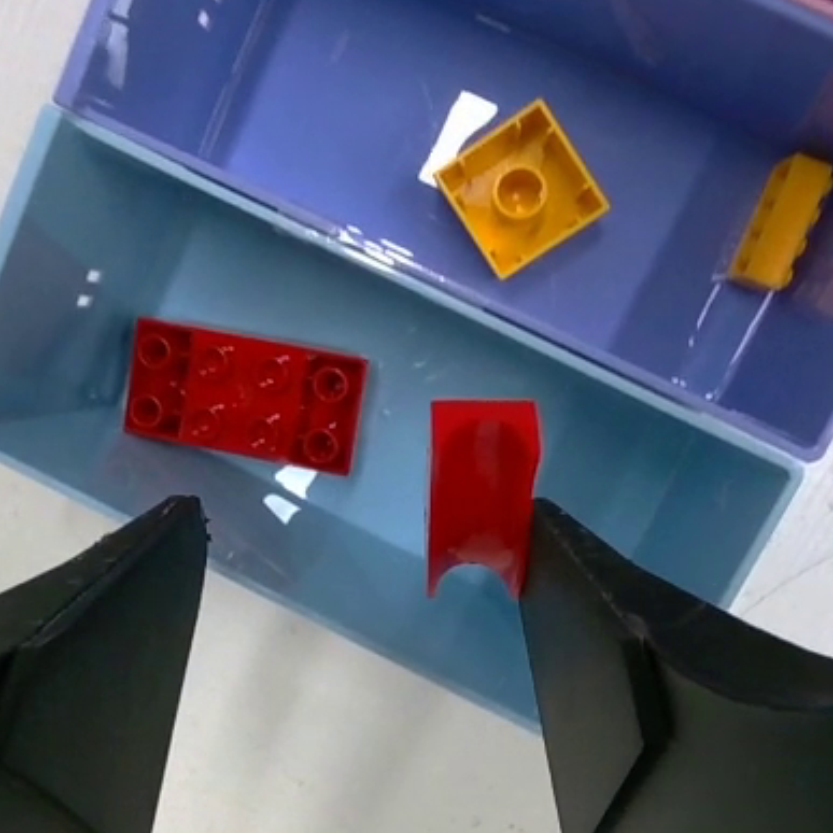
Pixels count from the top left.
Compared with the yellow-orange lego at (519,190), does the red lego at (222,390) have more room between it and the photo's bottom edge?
no
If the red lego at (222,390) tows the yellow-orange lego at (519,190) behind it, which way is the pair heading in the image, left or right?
left
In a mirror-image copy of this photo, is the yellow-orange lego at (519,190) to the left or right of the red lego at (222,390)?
left
